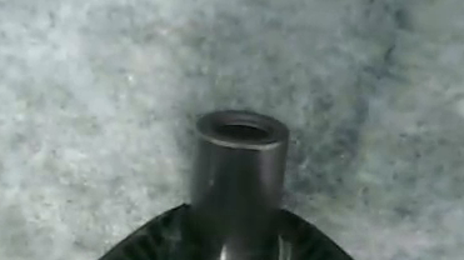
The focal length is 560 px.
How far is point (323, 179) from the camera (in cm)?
12.3
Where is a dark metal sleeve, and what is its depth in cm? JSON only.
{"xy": [240, 156], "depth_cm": 10.3}
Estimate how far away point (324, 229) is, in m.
0.127
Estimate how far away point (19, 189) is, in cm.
12.8
